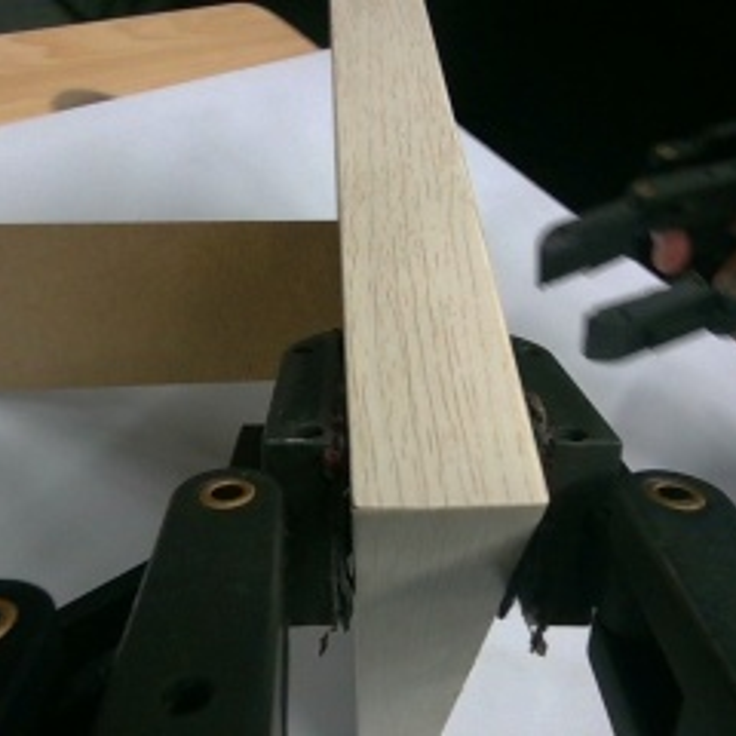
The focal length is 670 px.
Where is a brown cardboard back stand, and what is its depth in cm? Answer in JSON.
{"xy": [115, 302], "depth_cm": 23.8}
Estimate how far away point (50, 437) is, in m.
0.251
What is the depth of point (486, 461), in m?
0.069
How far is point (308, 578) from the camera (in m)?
0.084
